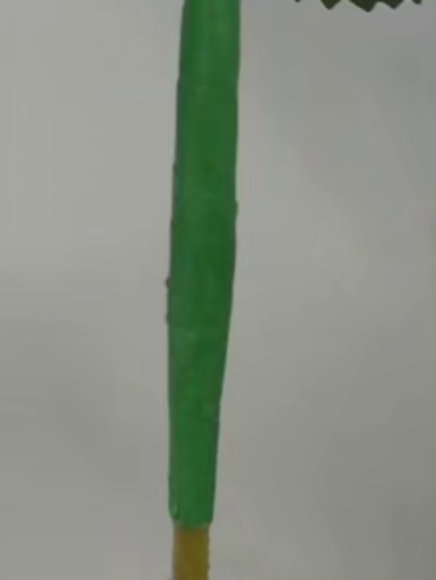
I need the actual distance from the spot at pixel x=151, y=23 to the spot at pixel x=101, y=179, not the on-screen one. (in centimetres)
Approximately 5.7 centimetres

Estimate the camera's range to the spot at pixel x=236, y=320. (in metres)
Approximately 0.263 metres

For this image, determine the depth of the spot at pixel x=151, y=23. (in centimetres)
Approximately 27.6 centimetres

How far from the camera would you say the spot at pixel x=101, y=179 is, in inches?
Approximately 10.6 inches

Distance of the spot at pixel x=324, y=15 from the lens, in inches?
Approximately 11.0 inches

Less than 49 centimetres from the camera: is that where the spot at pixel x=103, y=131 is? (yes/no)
Yes

